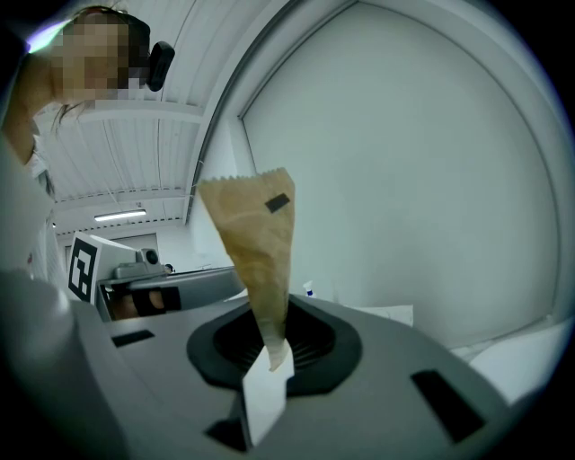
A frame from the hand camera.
**Question:** What's the depth of the spot at (232, 141) in this frame?
1: 34.4 cm
2: 180.1 cm
3: 59.7 cm
4: 103.7 cm
**Answer:** 4

**Question:** Which has the larger distance to the camera, the spot at (321, 171) or the spot at (182, 235)?
1: the spot at (321, 171)
2: the spot at (182, 235)
**Answer:** 2

**Question:** Which has the larger distance to the camera, the spot at (191, 165) or the spot at (233, 287)?
1: the spot at (233, 287)
2: the spot at (191, 165)
**Answer:** 2

**Question:** How far is the spot at (235, 145) from me, looking through this camera?
1: 21.9 cm
2: 48.0 cm
3: 230.2 cm
4: 105.2 cm
**Answer:** 4

**Question:** i need the depth for the spot at (311, 172)
1: 69.8 cm
2: 45.2 cm
3: 166.1 cm
4: 107.7 cm
**Answer:** 1

